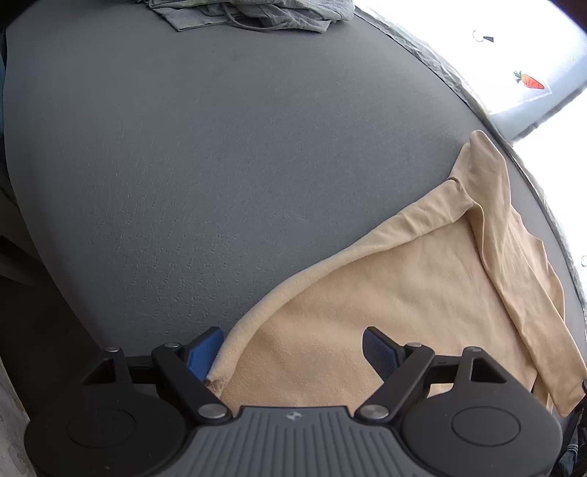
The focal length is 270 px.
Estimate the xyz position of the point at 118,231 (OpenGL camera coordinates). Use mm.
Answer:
(-137, 28, -181)

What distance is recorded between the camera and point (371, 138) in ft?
0.958

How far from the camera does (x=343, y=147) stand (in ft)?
0.892

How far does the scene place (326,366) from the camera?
7.78 inches

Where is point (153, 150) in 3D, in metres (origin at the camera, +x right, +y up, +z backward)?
(-0.127, 0.106, -0.208)

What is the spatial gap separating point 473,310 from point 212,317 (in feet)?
0.886

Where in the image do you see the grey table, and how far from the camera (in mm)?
(219, 165), 223 mm

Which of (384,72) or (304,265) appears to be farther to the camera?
(384,72)

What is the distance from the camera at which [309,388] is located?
189mm

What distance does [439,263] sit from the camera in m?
0.258

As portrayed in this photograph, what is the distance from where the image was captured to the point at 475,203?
0.909 feet

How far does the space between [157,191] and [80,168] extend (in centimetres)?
9.0

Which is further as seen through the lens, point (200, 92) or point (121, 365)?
point (200, 92)

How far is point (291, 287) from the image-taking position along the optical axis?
7.82 inches

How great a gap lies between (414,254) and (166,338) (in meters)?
0.231

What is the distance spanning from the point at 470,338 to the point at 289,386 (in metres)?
0.207

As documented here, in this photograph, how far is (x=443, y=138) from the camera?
1.145 feet

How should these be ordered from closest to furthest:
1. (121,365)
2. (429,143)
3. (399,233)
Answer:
(121,365) < (399,233) < (429,143)
